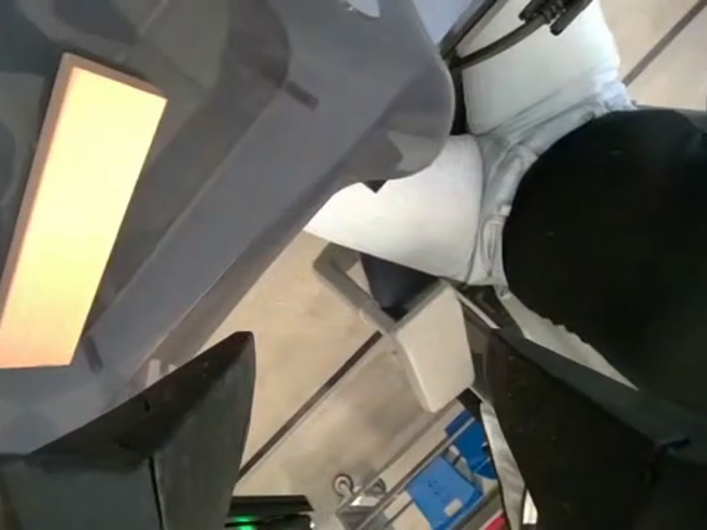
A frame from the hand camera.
**Question:** What is the depth value of the matching salmon-orange bar? Measure in cm.
**Answer:** 16 centimeters

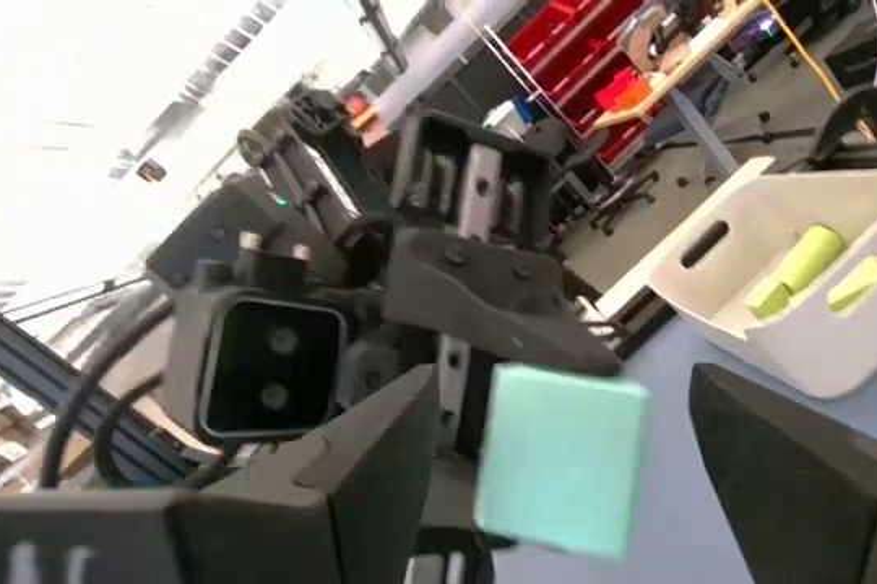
**Question:** What is the depth value of the cube? Measure in cm.
**Answer:** 10 centimeters

